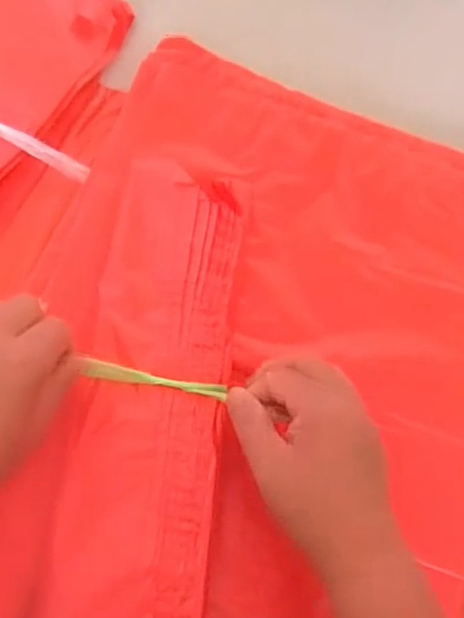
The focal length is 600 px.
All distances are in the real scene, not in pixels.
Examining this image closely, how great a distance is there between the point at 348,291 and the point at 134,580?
0.925ft

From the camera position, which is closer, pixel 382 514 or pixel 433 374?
pixel 382 514

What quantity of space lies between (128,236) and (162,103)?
0.424 feet

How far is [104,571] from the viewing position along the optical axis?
0.377 meters

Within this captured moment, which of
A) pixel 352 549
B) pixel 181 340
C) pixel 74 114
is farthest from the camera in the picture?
pixel 74 114

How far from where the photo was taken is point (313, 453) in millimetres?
361

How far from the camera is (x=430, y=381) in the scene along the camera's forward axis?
0.497 meters

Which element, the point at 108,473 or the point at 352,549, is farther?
the point at 108,473

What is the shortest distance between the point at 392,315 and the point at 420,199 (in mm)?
109

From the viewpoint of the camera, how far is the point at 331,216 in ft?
1.730

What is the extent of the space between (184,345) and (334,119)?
253 millimetres

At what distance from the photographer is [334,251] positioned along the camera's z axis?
1.711 feet

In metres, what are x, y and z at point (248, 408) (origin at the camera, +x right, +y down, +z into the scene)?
(0.008, 0.064, 0.389)

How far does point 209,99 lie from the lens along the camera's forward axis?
1.672ft

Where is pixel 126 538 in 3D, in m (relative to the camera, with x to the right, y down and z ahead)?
(-0.070, 0.150, 0.384)

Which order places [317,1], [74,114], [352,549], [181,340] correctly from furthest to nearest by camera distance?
[317,1] → [74,114] → [181,340] → [352,549]

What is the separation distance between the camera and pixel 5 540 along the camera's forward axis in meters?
0.392

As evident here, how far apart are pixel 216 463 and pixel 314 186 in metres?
0.253

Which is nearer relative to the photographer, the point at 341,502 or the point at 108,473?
the point at 341,502

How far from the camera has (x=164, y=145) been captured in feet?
1.625

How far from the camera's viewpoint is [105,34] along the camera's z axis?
0.507 m

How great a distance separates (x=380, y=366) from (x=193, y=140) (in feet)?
0.788

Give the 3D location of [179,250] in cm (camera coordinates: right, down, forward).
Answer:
(-4.1, -4.3, 44.2)
